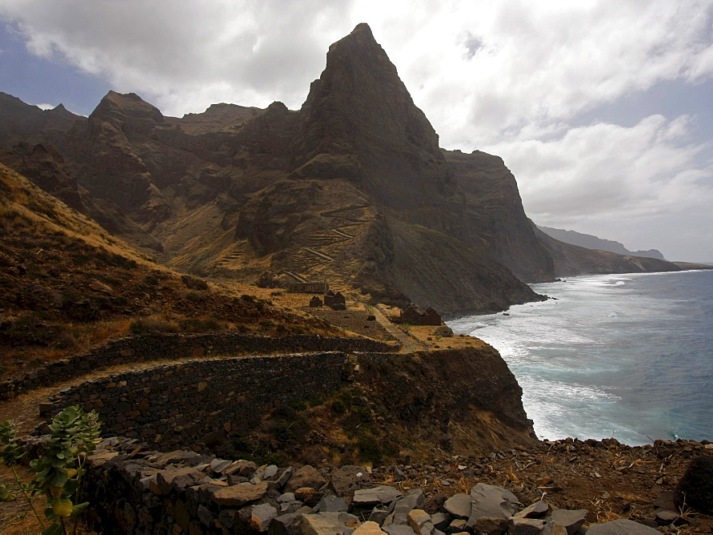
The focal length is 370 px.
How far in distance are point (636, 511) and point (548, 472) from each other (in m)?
2.51

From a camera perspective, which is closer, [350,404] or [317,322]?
[350,404]

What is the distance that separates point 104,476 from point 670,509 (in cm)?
867

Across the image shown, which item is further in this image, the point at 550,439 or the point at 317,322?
the point at 550,439

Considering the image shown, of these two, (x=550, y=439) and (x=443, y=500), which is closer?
(x=443, y=500)

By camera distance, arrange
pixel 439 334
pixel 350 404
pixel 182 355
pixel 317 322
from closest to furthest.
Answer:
1. pixel 182 355
2. pixel 350 404
3. pixel 317 322
4. pixel 439 334

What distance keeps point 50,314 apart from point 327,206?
6926 centimetres

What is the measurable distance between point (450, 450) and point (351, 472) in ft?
40.3

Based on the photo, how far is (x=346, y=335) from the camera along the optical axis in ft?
65.4

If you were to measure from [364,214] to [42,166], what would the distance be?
54.2m

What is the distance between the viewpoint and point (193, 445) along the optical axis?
9.89 m

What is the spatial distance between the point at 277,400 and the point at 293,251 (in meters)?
57.2

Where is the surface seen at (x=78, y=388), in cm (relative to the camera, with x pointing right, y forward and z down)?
(-623, 826, 270)

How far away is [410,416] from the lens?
1765cm

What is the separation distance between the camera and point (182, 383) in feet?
33.3

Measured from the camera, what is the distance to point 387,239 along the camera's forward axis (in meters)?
77.9

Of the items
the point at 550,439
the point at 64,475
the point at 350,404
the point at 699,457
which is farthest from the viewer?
the point at 550,439

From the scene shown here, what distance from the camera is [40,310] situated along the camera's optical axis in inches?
429

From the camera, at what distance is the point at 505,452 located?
1043cm

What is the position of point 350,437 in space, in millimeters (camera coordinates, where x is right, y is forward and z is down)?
(-205, 13494, 6184)

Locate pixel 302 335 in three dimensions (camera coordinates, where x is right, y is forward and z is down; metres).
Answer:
(-2.31, 15.77, 2.92)

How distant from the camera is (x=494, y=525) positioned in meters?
3.85

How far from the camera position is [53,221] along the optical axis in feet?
57.6
